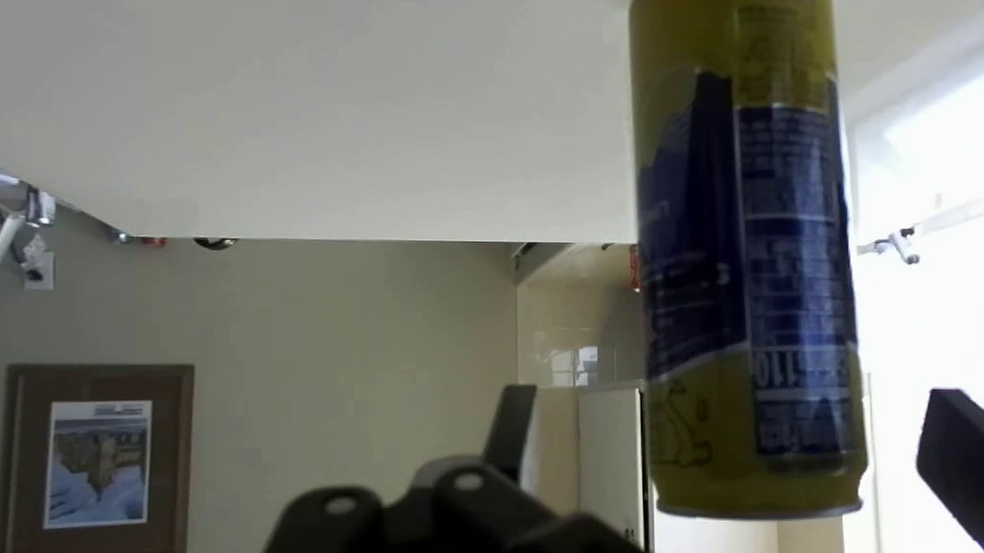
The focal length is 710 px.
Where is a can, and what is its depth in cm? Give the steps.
Location: (748, 253)
Edge pixels: (639, 253), (848, 243)
Apparent size = sqrt((848 - 639)^2 + (253 - 243)^2) = 209 px
True size ≈ 5.3 cm
Depth = focal length * true size / apparent size = 710 * 5.3 / 209 = 18.0 cm
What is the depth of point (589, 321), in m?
2.69
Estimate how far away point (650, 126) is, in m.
0.19
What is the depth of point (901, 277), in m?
1.69
